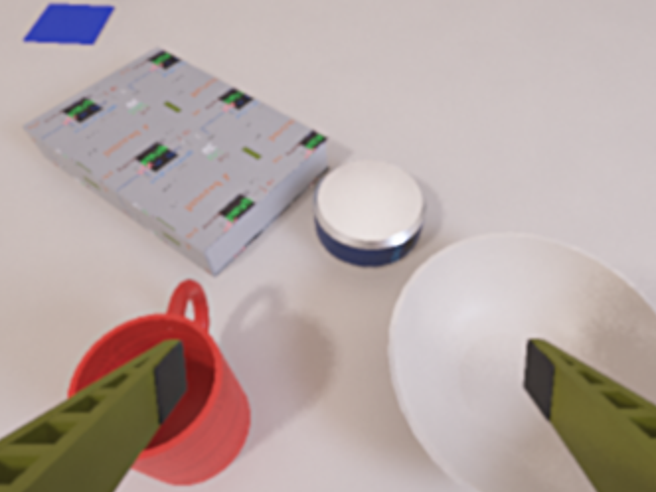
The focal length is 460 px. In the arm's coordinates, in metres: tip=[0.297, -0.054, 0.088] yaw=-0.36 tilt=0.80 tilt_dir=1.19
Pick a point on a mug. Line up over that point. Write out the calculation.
Mug: pixel (218, 419)
Spot straight below the gripper: (349, 456)
Gap right in the image ≈ -0.064 m
Gap up in the image ≈ 0.005 m
Image right, in the arm's axes = (cos(yaw), sin(yaw)) = (cos(-0.36), sin(-0.36)) = (0.936, -0.352)
Image up, in the arm's axes = (-sin(yaw), cos(yaw)) = (0.352, 0.936)
Move = gap right × image right + gap up × image up = -0.064 × (0.936, -0.352) + 0.005 × (0.352, 0.936) = (-0.058, 0.027) m
Goal = tip + move = (0.297, -0.054) + (-0.058, 0.027) = (0.239, -0.027) m
Length of the move = √((-0.058)² + 0.027²) = 0.064 m
Lined up before moving (within 0.02 m)? 0.064 ≥ 0.02, so no
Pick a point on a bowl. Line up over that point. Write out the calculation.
Bowl: pixel (483, 356)
Spot straight below the gripper: (349, 456)
Gap right in the image ≈ 0.089 m
Gap up in the image ≈ 0.061 m
Image right, in the arm's axes = (cos(yaw), sin(yaw)) = (cos(-0.36), sin(-0.36)) = (0.936, -0.352)
Image up, in the arm's axes = (-sin(yaw), cos(yaw)) = (0.352, 0.936)
Move = gap right × image right + gap up × image up = 0.089 × (0.936, -0.352) + 0.061 × (0.352, 0.936) = (0.105, 0.026) m
Goal = tip + move = (0.297, -0.054) + (0.105, 0.026) = (0.402, -0.028) m
Length of the move = √(0.105² + 0.026²) = 0.108 m
Lined up before moving (within 0.02 m)? 0.108 ≥ 0.02, so no
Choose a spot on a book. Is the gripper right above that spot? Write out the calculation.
Book: pixel (182, 155)
Spot straight below the gripper: (349, 456)
Gap right in the image ≈ -0.132 m
Gap up in the image ≈ 0.212 m
Image right, in the arm's axes = (cos(yaw), sin(yaw)) = (cos(-0.36), sin(-0.36)) = (0.936, -0.352)
Image up, in the arm's axes = (-sin(yaw), cos(yaw)) = (0.352, 0.936)
Move = gap right × image right + gap up × image up = -0.132 × (0.936, -0.352) + 0.212 × (0.352, 0.936) = (-0.049, 0.245) m
Goal = tip + move = (0.297, -0.054) + (-0.049, 0.245) = (0.248, 0.191) m
Length of the move = √((-0.049)² + 0.245²) = 0.250 m
Lined up (within 0.02 m)? 0.250 ≥ 0.02, so no
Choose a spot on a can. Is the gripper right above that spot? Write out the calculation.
Can: pixel (368, 214)
Spot straight below the gripper: (349, 456)
Gap right in the image ≈ 0.011 m
Gap up in the image ≈ 0.157 m
Image right, in the arm's axes = (cos(yaw), sin(yaw)) = (cos(-0.36), sin(-0.36)) = (0.936, -0.352)
Image up, in the arm's axes = (-sin(yaw), cos(yaw)) = (0.352, 0.936)
Move = gap right × image right + gap up × image up = 0.011 × (0.936, -0.352) + 0.157 × (0.352, 0.936) = (0.066, 0.143) m
Goal = tip + move = (0.297, -0.054) + (0.066, 0.143) = (0.363, 0.089) m
Length of the move = √(0.066² + 0.143²) = 0.157 m
Lined up (within 0.02 m)? 0.157 ≥ 0.02, so no
